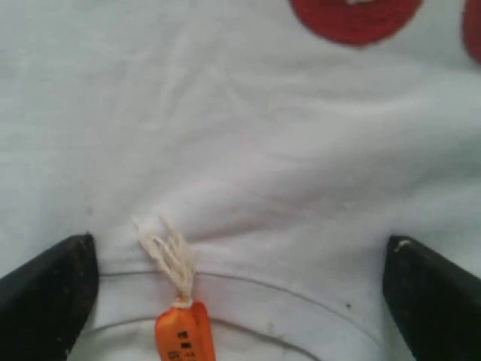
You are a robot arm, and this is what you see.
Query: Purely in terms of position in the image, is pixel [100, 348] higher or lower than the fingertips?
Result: lower
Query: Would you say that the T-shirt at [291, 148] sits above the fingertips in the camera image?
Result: yes
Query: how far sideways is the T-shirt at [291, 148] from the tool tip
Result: 13 millimeters to the right
